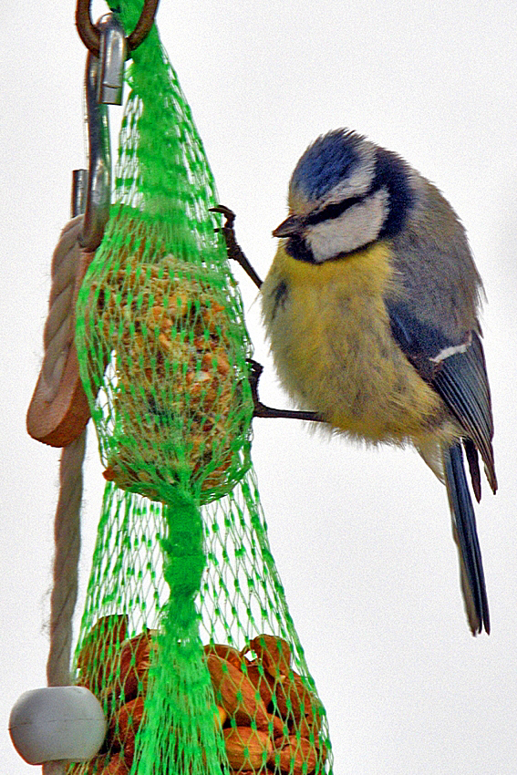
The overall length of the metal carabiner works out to 0.05 m.
